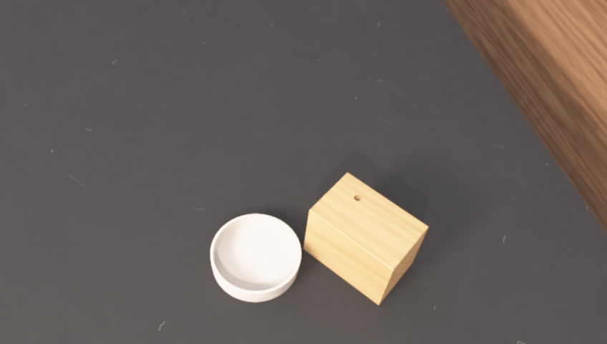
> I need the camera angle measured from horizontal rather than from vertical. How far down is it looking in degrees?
roughly 52°
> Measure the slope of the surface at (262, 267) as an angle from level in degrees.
roughly 0°
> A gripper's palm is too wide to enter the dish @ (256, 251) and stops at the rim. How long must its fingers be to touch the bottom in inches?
roughly 0.7 inches
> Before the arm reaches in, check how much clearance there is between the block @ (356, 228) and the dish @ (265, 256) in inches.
roughly 0.3 inches
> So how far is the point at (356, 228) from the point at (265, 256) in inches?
roughly 4.4 inches
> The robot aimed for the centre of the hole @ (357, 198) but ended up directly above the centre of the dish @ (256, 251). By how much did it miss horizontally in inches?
roughly 4.1 inches
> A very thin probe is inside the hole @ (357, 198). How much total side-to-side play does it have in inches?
roughly 0.3 inches
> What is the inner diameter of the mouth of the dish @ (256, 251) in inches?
roughly 3.4 inches
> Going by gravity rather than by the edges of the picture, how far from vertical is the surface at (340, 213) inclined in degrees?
roughly 90°
